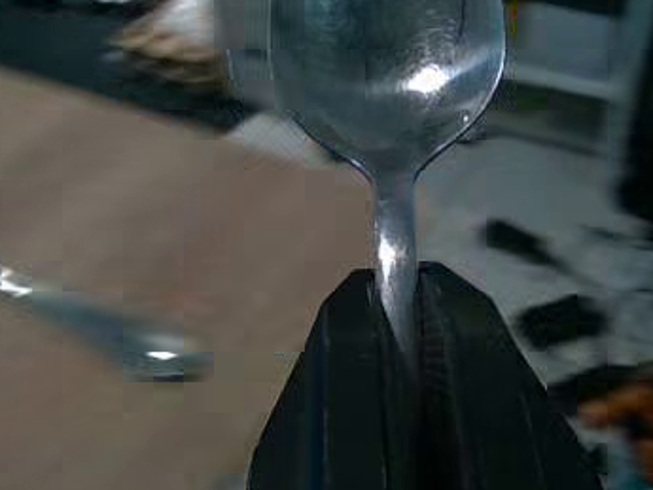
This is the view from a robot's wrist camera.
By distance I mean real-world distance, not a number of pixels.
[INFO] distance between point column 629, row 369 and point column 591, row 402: 8 cm
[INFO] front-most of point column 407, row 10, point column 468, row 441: point column 468, row 441
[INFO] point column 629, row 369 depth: 99 cm
